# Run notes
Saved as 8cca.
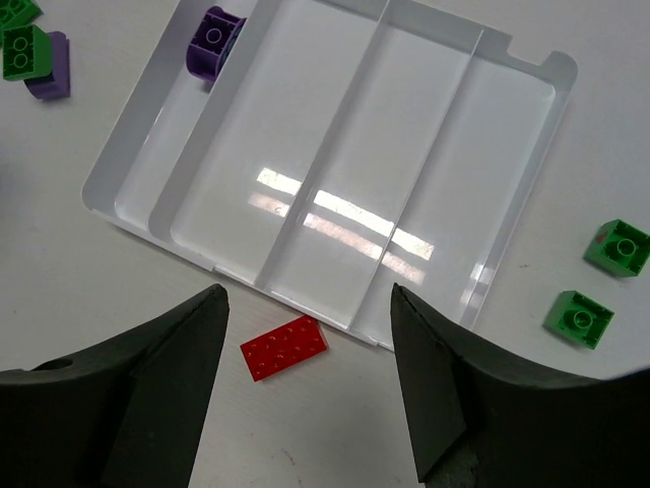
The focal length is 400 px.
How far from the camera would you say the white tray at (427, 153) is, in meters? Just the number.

0.335

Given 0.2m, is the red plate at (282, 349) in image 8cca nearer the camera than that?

no

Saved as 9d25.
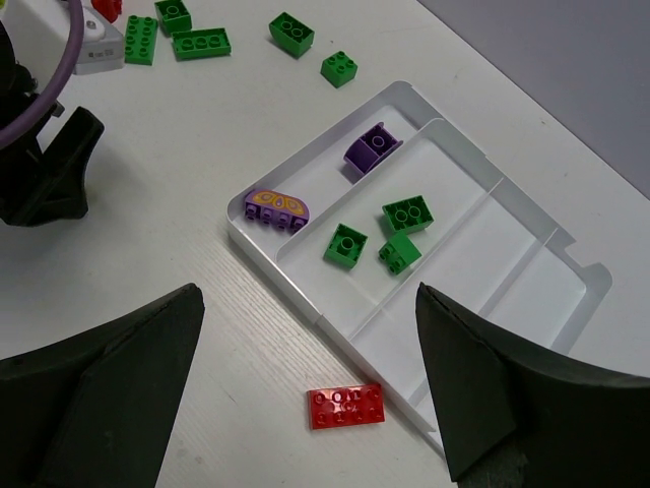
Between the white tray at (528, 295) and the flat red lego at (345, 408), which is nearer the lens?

flat red lego

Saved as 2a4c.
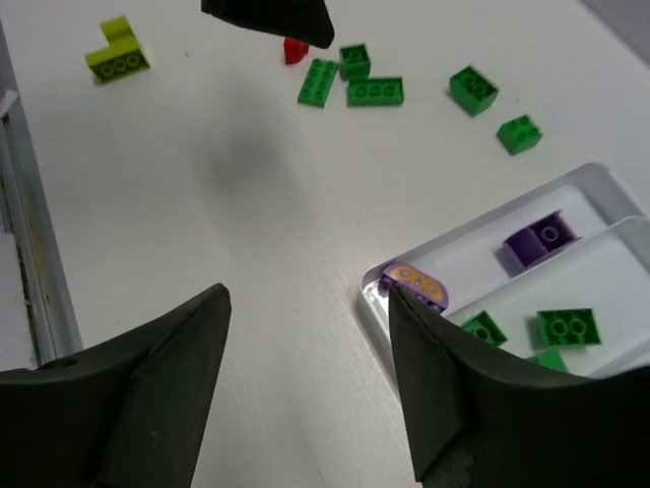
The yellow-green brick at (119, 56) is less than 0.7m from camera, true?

yes

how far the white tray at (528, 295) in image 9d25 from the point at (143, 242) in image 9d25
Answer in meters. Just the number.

0.404

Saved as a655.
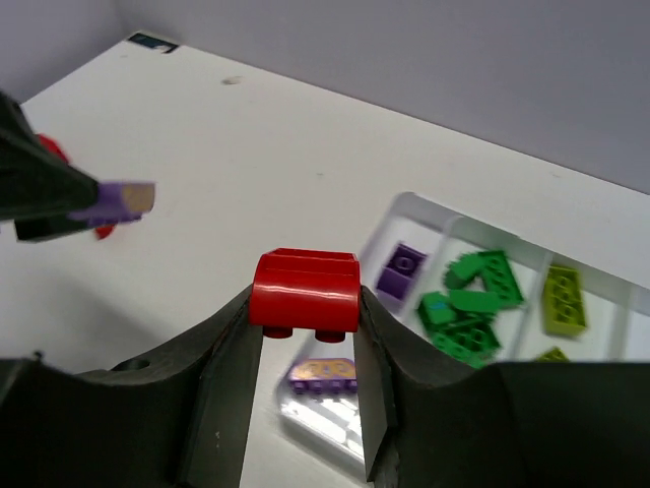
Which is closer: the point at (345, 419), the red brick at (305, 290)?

red brick at (305, 290)

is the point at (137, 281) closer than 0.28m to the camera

no

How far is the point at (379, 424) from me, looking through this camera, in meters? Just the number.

0.077

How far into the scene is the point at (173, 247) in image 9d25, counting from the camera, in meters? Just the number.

0.383

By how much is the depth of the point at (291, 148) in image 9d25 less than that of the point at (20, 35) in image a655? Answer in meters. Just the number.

0.186

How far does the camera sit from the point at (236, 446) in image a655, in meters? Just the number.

0.101

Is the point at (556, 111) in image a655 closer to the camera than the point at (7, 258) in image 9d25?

no

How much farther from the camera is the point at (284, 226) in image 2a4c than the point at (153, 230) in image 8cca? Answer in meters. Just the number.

0.080

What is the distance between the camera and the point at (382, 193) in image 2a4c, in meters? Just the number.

0.421

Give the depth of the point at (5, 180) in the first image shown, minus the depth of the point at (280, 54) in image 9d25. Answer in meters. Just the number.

-0.111

